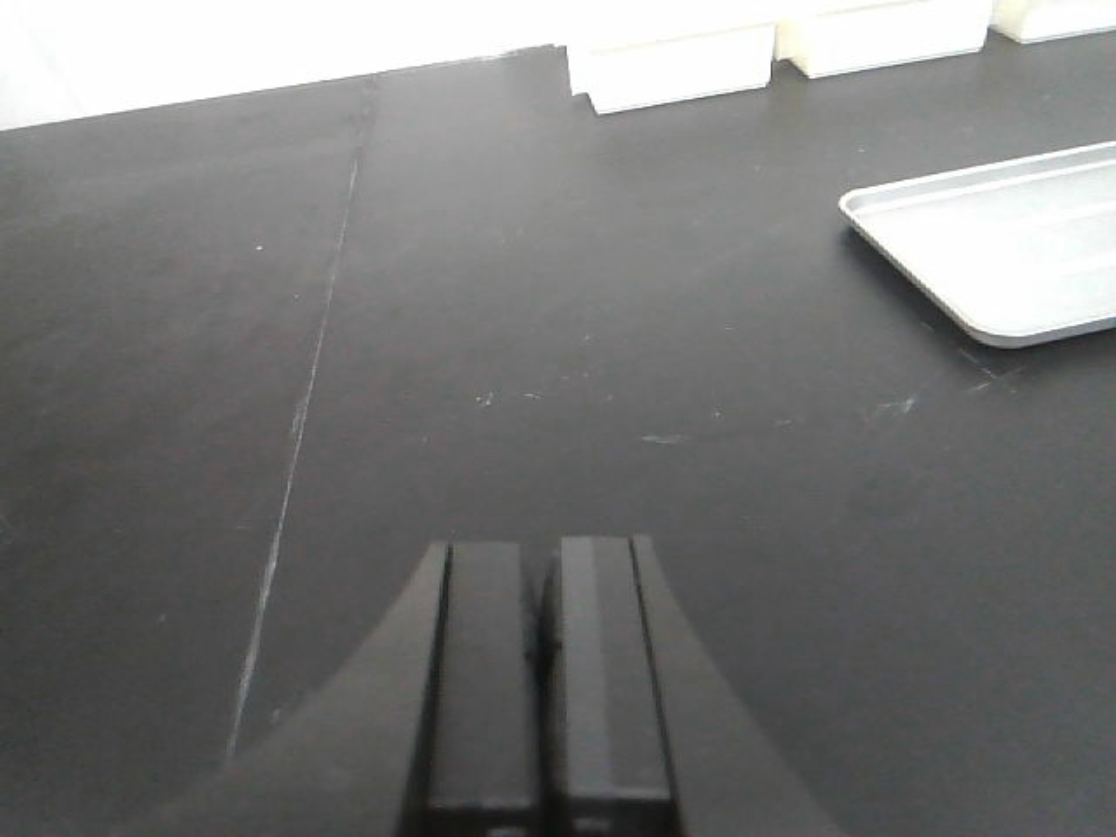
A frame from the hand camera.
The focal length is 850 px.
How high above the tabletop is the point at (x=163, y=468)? ~0 mm
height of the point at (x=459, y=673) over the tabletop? ~142 mm
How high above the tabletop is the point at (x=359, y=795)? ~154 mm
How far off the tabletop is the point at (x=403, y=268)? ~0 mm
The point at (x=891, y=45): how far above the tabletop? ~17 mm
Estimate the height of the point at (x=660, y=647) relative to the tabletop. ~140 mm
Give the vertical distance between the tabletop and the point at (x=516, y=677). ~142 mm
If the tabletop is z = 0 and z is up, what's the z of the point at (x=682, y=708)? ~143 mm
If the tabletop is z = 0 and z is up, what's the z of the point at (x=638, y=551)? ~136 mm
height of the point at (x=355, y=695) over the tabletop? ~148 mm
